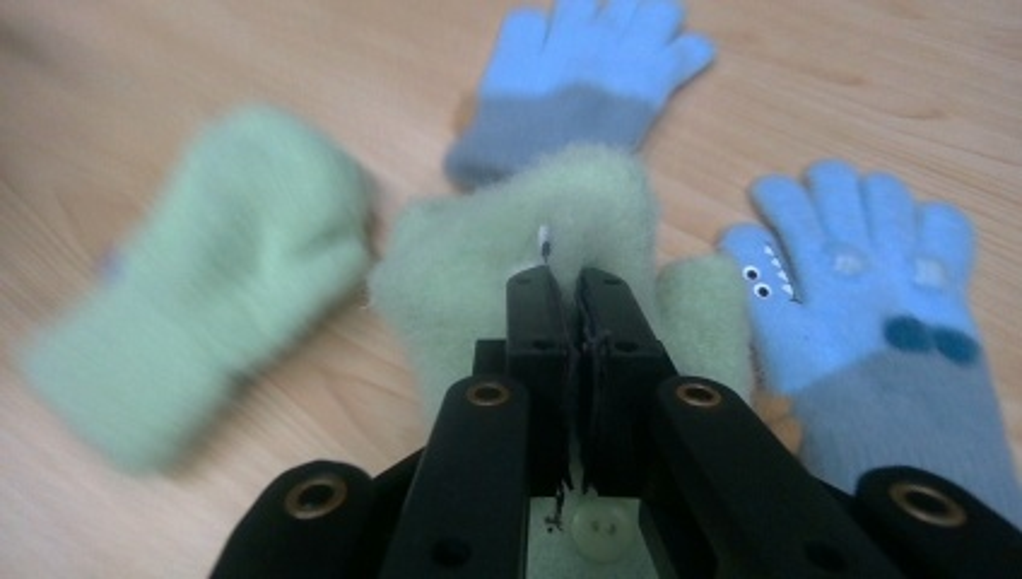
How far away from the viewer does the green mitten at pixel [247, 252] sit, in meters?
0.156 meters
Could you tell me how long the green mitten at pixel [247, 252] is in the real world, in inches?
4.2 inches
